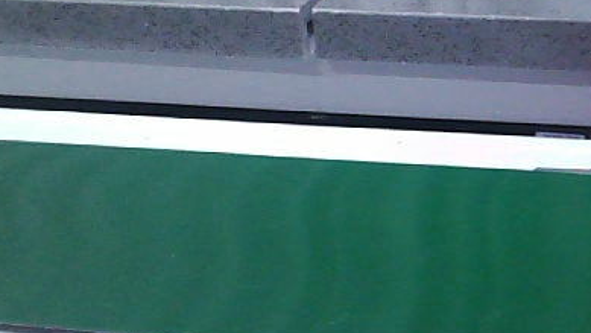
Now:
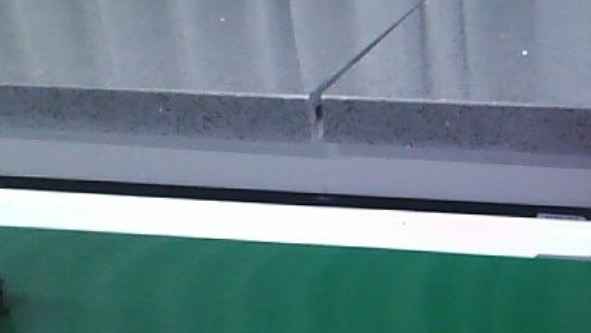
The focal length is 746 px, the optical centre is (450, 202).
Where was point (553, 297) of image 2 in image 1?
[553, 208]
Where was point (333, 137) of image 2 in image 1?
[325, 53]
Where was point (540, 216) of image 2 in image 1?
[538, 135]
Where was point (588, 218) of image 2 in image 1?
[588, 136]
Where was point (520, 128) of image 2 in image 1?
[519, 43]
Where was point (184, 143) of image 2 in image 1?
[173, 60]
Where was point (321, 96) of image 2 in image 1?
[312, 10]
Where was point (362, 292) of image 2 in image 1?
[358, 204]
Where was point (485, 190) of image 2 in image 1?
[483, 109]
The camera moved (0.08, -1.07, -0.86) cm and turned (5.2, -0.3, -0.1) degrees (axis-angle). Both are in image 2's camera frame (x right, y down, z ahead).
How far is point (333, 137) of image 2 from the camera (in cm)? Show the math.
In image 1: (325, 53)
Lens distortion: small
With the camera's turn undone = (325, 53) rotated by (-5.2, 0.3, 0.1) degrees = (331, 122)
Parallax in y = 122 − 137 = -15 px
Pixels from centre = 122 − 202 = -80 px
Depth = (focal length × move down − pixels from centre × move ahead) / parallax = (746 × (-1.07) − (-80) × (-0.86)) / (-15) = (-798.22 − 68.8) / (-15) = -867.02 / (-15) = 57.8 cm
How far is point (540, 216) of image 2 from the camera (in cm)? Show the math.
In image 1: (538, 135)
Lens distortion: small
With the camera's turn undone = (538, 135) rotated by (-5.2, 0.3, 0.1) degrees = (542, 203)
Parallax in y = 203 − 216 = -13 px
Pixels from centre = 203 − 202 = 1 px
Depth = (focal length × move down − pixels from centre × move ahead) / parallax = (746 × (-1.07) − 1 × (-0.86)) / (-13) = (-798.22 − (-0.86)) / (-13) = -797.36 / (-13) = 61.3 cm
